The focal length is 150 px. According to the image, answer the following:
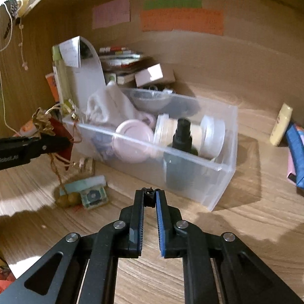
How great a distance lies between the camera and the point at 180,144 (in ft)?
0.50

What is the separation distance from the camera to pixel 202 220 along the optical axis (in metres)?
0.16

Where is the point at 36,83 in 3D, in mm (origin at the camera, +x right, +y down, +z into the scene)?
(-334, -207, 314)

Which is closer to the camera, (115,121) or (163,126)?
(163,126)

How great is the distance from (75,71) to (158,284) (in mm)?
454

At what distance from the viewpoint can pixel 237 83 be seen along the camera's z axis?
27.6 centimetres

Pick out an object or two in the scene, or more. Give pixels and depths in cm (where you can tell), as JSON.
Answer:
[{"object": "cream tube", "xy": [280, 125]}, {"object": "bin", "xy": [227, 181], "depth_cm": 12.9}, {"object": "white cloth", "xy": [106, 105], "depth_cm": 23.2}, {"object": "ornament", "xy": [42, 122], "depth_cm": 14.9}, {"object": "small teal card packet", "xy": [91, 191], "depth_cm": 18.1}, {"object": "dark spray bottle", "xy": [181, 142], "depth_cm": 15.2}]

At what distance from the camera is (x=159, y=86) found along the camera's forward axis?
326mm

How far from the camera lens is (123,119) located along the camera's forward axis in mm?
246

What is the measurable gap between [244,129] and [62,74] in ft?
1.56

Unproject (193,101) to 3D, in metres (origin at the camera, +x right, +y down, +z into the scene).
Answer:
(0.073, -0.090, 0.254)

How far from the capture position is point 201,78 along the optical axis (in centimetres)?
31.4

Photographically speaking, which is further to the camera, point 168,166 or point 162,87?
point 162,87

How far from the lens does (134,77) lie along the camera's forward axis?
323 mm

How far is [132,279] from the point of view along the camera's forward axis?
0.11 m

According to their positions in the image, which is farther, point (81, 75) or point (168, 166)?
point (81, 75)

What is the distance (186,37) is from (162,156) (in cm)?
29.4

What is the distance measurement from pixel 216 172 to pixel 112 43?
1.428 ft
